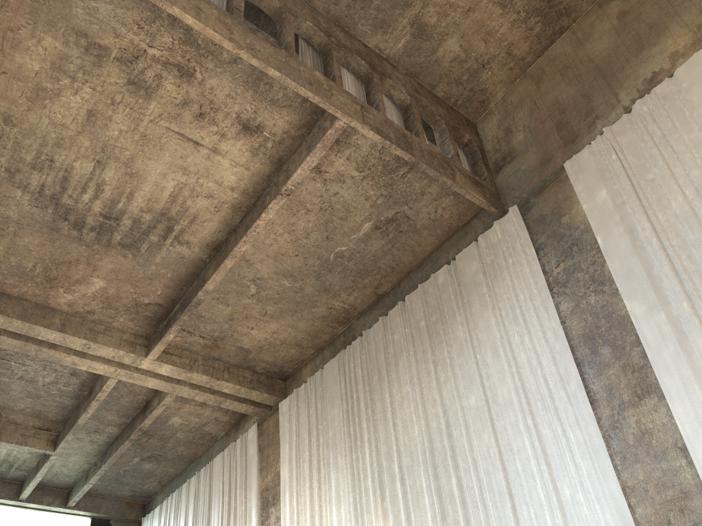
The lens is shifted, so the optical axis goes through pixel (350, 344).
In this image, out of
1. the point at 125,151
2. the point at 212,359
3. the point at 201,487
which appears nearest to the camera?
the point at 125,151

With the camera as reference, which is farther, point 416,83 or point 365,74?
point 416,83

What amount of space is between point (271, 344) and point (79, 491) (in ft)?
30.1

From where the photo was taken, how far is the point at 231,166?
1003 cm

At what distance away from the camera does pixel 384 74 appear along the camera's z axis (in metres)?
10.6

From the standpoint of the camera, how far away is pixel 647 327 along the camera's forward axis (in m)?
7.67

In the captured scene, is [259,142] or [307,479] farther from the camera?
[307,479]

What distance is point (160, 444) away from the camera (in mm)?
17710

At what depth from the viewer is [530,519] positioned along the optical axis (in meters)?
8.21

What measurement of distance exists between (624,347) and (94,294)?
9884 mm

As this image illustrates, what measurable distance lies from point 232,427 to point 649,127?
1274 centimetres

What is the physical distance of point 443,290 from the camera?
36.7 ft

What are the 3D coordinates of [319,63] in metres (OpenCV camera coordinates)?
(-0.51, -4.64, 9.94)

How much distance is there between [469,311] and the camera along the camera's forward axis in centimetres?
1042

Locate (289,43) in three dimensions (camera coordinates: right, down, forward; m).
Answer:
(-0.90, -4.43, 8.86)

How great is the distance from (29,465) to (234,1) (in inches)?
595

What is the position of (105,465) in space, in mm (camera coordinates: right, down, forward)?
(-7055, 3477, 17295)

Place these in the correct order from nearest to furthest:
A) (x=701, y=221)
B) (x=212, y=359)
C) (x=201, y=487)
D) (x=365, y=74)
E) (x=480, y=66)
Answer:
1. (x=701, y=221)
2. (x=365, y=74)
3. (x=480, y=66)
4. (x=212, y=359)
5. (x=201, y=487)

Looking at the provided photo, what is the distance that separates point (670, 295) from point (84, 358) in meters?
11.3

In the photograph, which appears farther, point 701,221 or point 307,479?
point 307,479

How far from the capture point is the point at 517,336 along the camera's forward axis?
9.34m

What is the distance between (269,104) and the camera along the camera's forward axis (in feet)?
30.1

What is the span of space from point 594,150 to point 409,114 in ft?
10.5
